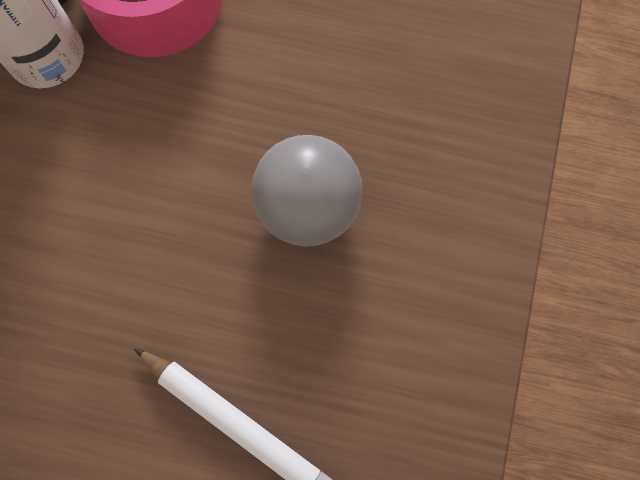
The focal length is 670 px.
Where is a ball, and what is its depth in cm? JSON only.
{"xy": [306, 190], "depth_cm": 36.7}
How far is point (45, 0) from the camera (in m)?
0.40
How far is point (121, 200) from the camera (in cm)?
43.4
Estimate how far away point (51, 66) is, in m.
0.43
